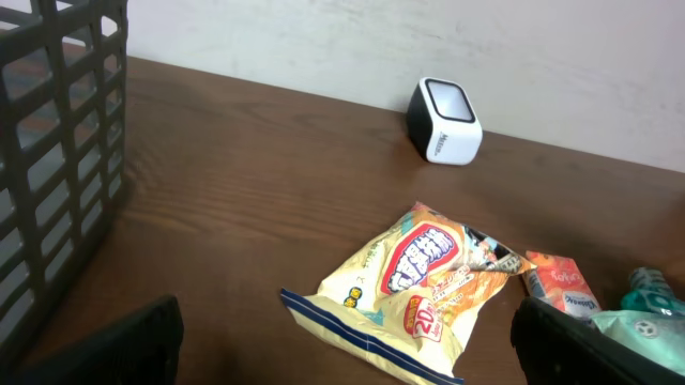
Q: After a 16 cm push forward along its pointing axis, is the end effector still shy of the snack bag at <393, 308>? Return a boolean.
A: False
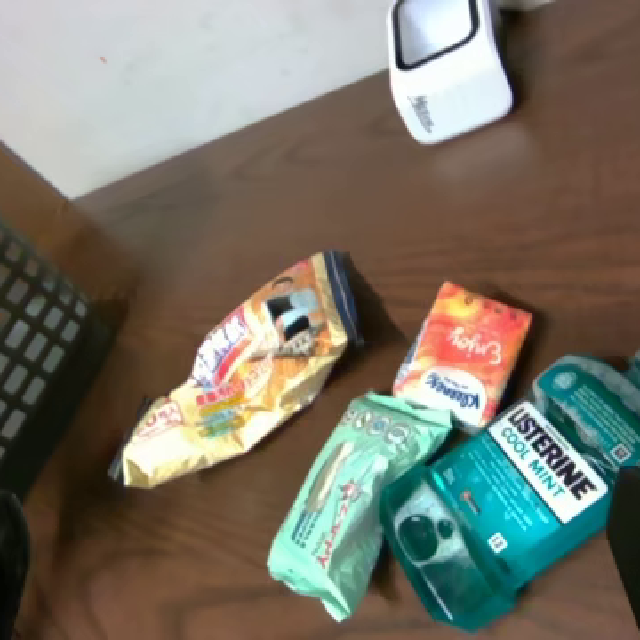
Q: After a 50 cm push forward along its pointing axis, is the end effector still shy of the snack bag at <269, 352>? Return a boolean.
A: False
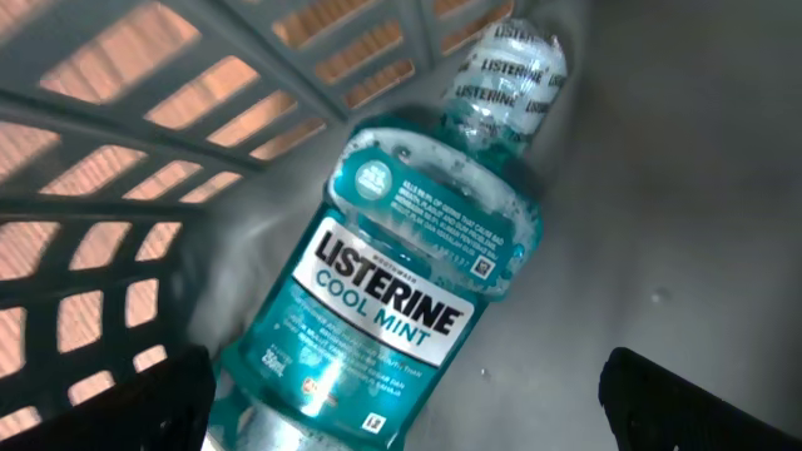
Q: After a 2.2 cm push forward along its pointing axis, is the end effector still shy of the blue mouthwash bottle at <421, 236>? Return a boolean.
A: True
